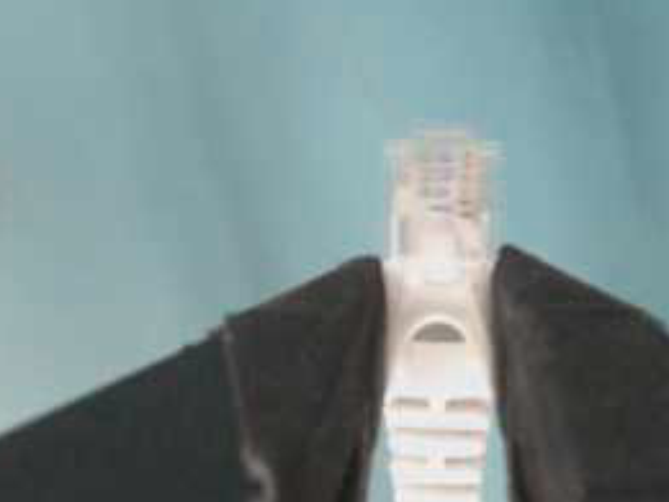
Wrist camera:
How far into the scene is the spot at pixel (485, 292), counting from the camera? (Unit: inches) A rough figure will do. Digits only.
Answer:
6
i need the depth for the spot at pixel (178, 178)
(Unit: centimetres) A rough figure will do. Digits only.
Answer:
21
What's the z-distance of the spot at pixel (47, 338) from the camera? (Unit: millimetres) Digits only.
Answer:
220
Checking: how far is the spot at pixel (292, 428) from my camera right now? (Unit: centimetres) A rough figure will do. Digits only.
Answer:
10
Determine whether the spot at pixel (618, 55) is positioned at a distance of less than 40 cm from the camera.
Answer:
Yes.
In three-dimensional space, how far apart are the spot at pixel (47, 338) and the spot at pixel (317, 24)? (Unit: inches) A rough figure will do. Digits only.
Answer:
2
